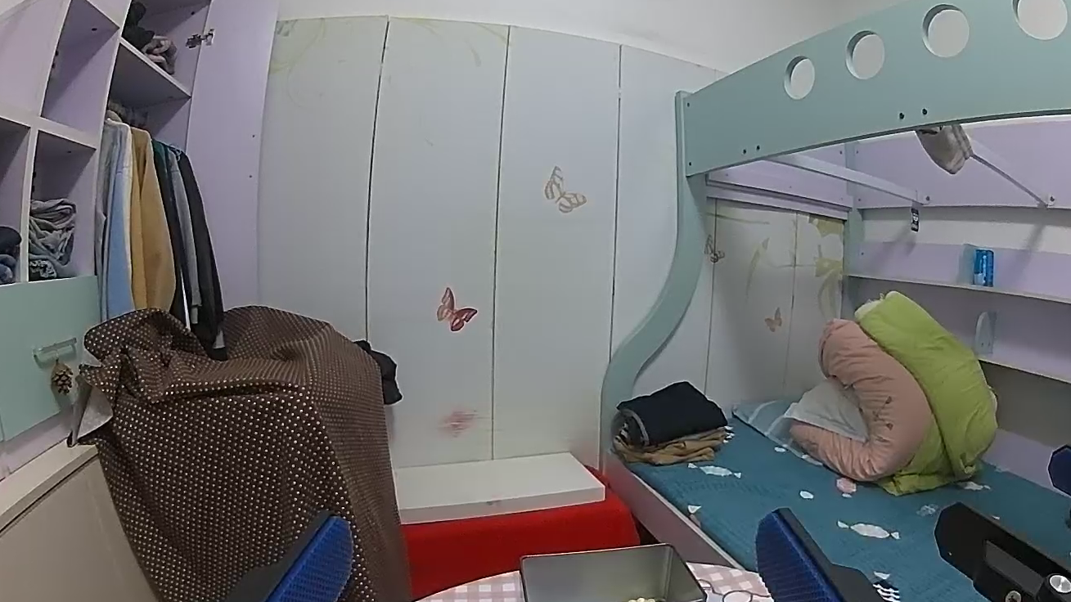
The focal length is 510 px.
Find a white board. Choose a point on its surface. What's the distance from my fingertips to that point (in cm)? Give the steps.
Where the fingertips would meet: at (557, 505), depth ≈ 13.1 cm
White board: at (562, 82), depth ≈ 150.9 cm
Ahead = object depth - fingertip depth = 150.9 - 13.1 = 137.8 cm
Right of the fingertips ≈ 1.6 cm
Down from the fingertips ≈ -101.4 cm
Straight-line distance = √(ahead² + right² + down²) = √(137.8² + 1.6² + (-101.4)²) = 171.1 cm
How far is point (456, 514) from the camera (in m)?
1.353
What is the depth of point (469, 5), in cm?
136.3
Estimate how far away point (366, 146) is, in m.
1.372
